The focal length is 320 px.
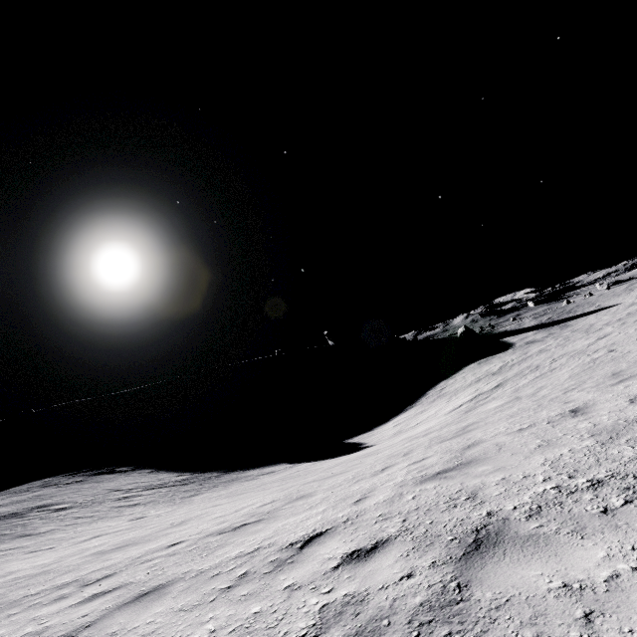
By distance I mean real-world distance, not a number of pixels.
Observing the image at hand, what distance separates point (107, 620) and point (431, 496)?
402cm

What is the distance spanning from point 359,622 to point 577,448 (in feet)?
12.2

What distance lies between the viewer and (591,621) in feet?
5.32

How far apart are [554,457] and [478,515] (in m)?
1.73

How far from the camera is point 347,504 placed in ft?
17.0

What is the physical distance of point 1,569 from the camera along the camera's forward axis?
344 inches

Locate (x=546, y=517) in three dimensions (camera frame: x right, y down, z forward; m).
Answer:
(1.97, 1.72, 2.75)

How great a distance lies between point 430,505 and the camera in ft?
12.8

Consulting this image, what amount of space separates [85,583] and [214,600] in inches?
154

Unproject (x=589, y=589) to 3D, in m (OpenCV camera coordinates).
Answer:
(1.56, 1.56, 1.83)

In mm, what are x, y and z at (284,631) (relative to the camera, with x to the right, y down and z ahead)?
(-254, 2315, 2355)

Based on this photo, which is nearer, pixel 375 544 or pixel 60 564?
pixel 375 544

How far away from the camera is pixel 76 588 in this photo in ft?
17.0

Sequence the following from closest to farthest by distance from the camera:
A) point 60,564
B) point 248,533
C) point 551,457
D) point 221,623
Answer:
point 221,623 < point 551,457 < point 248,533 < point 60,564

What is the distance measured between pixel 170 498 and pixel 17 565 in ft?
35.4

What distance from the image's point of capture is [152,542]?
7441 millimetres

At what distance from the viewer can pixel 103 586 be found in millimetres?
4891

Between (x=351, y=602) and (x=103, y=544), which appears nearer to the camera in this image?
(x=351, y=602)

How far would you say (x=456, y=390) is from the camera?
3020 cm

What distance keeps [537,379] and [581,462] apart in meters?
15.2

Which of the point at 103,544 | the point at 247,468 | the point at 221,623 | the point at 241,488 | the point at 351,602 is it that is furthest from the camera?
the point at 247,468

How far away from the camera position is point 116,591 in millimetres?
4465

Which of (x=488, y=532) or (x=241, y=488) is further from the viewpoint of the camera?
(x=241, y=488)
